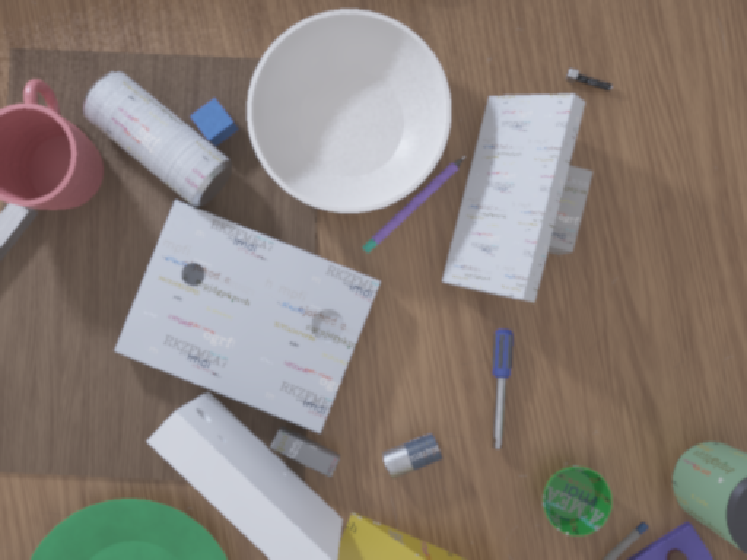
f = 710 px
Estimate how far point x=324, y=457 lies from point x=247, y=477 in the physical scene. About 10 centimetres
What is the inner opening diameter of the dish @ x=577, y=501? About 6 centimetres
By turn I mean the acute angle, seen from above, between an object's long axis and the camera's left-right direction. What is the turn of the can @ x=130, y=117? About 39 degrees
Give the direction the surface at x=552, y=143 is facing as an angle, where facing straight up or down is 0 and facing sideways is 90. About 45 degrees
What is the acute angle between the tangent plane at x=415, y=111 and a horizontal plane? About 34 degrees
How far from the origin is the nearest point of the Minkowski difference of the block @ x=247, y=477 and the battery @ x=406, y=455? About 6 centimetres
